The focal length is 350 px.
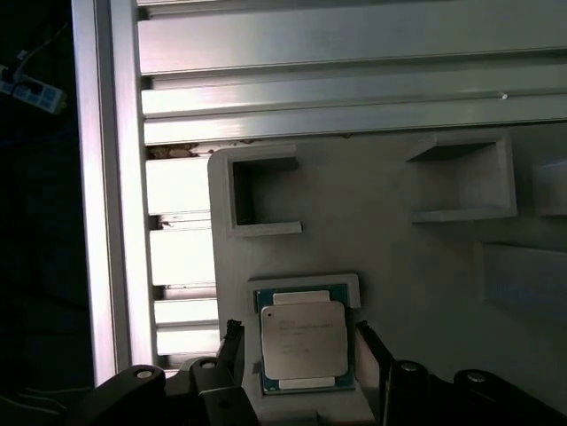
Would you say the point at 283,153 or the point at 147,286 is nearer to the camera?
the point at 283,153

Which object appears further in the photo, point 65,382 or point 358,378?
point 65,382

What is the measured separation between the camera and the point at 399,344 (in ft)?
0.624

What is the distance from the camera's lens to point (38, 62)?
104.1 centimetres

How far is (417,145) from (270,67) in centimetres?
9.2

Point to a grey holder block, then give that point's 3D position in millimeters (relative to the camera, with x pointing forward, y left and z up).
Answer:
(400,240), at (189, -64, -11)

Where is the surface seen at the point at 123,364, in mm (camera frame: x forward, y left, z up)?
(199, 91, -83)

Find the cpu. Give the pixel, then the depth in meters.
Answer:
(303,342), 0.176 meters

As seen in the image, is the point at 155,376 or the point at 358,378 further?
the point at 358,378

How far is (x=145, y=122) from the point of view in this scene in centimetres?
20.0

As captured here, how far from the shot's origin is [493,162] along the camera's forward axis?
15.5 cm

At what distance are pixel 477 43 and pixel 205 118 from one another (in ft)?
0.517

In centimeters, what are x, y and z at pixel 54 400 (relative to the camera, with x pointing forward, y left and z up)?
(104.8, 68.6, -54.6)

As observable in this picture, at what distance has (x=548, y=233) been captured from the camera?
0.620 ft

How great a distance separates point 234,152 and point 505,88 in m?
0.158

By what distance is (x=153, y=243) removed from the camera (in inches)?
7.85

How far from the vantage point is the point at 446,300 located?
0.621 feet

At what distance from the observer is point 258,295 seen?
7.05 inches
